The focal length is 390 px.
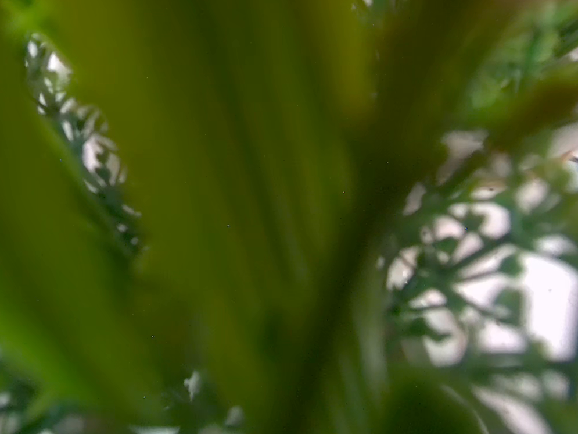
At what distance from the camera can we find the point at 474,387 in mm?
154

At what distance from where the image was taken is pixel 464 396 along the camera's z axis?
0.094 m

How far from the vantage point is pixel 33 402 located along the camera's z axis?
10.1 centimetres

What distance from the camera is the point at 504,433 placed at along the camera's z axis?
0.082m
